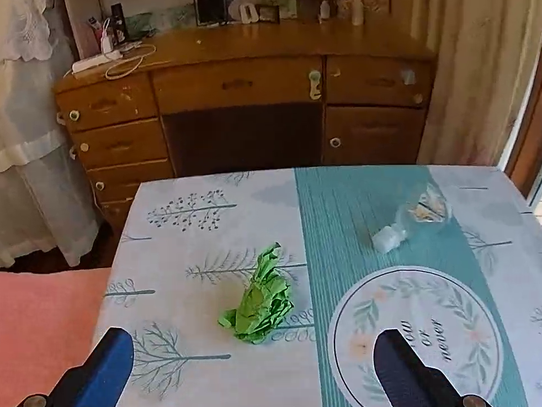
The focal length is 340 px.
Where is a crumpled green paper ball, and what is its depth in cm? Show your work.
Pixel: (259, 297)
Edge pixels: (248, 285), (290, 310)
Apparent span = sqrt((290 - 248)^2 + (310 - 285)^2) = 49 px
True span ≈ 5.2 cm
Distance from the camera = focal length * true span / apparent span = 340 * 5.2 / 49 = 36.1 cm
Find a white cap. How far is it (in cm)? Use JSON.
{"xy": [387, 238], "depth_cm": 40.7}
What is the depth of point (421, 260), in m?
0.408
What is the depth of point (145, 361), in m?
0.350
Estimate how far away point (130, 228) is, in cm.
49.3
